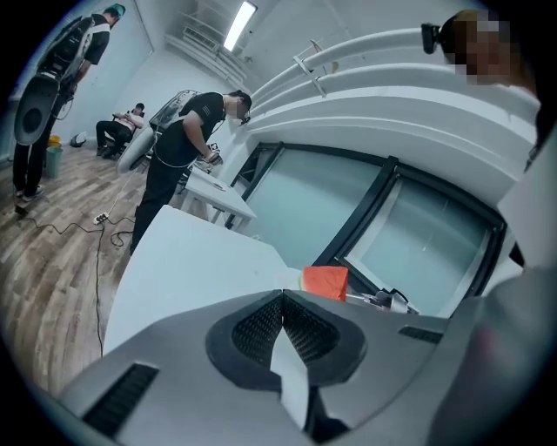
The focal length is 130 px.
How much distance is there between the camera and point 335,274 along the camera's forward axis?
0.580 feet

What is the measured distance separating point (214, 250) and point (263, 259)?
23.3cm

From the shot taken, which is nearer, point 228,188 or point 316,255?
point 316,255

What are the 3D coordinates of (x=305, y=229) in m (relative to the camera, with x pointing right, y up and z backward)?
(0.229, -0.048, -1.170)

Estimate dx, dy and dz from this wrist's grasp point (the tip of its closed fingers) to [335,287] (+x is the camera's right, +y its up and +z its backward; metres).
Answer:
(0.067, -0.033, -0.051)

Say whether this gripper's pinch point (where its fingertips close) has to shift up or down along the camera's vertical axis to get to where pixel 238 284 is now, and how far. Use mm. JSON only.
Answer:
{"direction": "down", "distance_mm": 122}

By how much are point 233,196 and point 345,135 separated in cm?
117.0

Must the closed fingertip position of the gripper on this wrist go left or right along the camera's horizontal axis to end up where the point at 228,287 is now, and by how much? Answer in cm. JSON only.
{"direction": "left", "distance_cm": 14.8}

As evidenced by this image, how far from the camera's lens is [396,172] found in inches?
28.04

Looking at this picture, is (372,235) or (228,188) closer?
(372,235)

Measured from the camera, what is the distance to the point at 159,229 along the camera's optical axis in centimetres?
30.5

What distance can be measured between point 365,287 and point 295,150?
1.802 m

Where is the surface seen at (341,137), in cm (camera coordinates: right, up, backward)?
(54.1, 77.3, -97.8)

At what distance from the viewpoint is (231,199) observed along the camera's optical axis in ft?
3.641

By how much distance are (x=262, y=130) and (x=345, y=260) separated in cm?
239.6

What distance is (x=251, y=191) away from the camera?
2.024m

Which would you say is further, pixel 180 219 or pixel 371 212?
pixel 371 212

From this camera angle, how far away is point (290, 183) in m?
1.533

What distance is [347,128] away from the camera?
2.713 feet

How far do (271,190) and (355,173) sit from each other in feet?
3.430

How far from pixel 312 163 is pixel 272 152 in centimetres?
82.3

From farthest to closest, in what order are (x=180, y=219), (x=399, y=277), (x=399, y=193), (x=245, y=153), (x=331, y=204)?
(x=245, y=153) → (x=331, y=204) → (x=399, y=193) → (x=399, y=277) → (x=180, y=219)

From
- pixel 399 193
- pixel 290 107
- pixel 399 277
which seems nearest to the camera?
pixel 399 277

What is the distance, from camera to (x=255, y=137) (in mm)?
2431

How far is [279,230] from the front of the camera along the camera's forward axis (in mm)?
1377

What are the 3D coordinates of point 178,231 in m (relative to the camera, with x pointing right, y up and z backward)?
(-0.328, -0.023, -0.362)

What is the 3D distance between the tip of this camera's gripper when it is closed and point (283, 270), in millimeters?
524
